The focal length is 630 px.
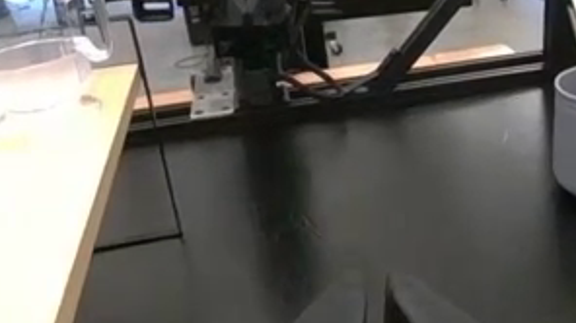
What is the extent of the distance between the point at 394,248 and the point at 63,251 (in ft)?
0.922

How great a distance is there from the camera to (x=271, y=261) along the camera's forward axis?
1.565ft

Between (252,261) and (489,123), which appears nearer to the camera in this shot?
(252,261)

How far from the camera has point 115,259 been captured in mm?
511

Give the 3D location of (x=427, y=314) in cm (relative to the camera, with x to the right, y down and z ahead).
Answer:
(1.9, 2.1, 8.4)

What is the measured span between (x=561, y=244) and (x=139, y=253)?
1.073ft

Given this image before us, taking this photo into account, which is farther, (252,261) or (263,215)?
(263,215)

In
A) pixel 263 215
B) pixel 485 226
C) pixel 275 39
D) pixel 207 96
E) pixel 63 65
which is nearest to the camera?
pixel 63 65

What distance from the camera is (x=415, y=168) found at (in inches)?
22.87

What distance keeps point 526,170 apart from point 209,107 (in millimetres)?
375

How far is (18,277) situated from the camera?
23.4cm

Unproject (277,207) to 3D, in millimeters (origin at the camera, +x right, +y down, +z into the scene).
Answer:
(-9, 41, 551)

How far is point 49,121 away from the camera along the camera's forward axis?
38.8cm

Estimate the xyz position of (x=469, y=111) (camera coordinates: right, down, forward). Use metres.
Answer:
(0.199, -0.054, 0.683)

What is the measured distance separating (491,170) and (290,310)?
0.246 metres

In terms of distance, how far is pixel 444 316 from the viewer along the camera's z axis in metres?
0.084

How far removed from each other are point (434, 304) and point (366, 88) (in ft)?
2.185

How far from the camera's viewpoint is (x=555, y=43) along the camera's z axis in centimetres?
73.2

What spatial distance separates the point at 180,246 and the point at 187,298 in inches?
2.89

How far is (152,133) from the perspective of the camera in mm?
732

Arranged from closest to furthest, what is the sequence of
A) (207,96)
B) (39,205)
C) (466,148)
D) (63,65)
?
(39,205)
(63,65)
(466,148)
(207,96)

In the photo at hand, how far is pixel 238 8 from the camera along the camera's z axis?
0.502m

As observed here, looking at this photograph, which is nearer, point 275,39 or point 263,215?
point 263,215
